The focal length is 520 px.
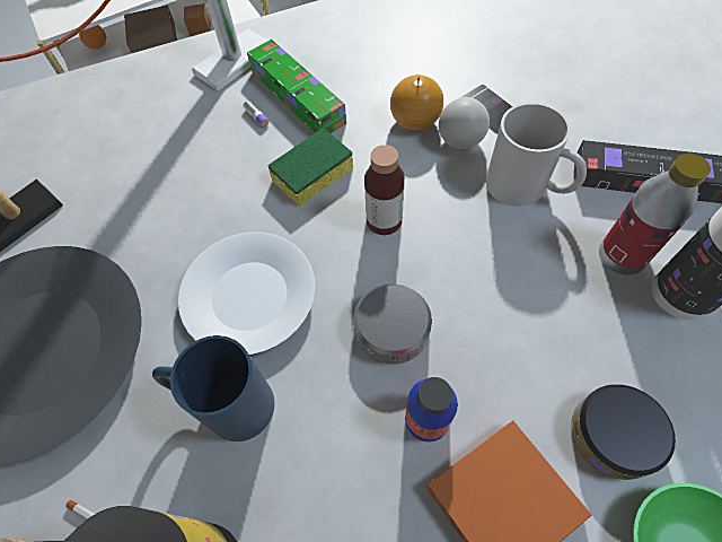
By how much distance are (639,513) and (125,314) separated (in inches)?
22.06

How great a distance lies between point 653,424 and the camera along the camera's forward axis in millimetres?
497

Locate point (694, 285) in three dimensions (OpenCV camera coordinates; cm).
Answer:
(33.7, 1.4, 53.5)

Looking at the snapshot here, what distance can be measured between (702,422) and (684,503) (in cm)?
8.8

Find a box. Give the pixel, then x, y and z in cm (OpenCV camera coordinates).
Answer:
(649, 163), at (35.3, -13.2, 64.7)

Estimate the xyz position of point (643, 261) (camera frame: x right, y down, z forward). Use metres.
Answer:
(0.314, -0.011, 0.586)

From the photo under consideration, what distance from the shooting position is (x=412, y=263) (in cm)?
63.1

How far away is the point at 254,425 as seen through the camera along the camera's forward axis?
0.510 m

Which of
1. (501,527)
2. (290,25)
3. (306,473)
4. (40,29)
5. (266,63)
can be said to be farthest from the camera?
(40,29)

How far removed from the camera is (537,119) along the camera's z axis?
63.1cm

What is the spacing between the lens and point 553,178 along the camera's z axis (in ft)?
2.250

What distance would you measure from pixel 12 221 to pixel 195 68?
351 millimetres

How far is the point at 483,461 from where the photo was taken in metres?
0.495

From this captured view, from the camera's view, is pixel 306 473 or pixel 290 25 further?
pixel 290 25

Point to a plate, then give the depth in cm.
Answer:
(24, 356), 58.5 cm

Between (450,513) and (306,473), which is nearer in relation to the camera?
(450,513)

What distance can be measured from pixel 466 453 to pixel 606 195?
37.7cm

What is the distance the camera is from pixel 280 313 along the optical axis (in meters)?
0.600

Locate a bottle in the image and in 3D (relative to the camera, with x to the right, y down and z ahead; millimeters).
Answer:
[430,409], at (60, 120, 450)

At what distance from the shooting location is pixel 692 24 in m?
0.822
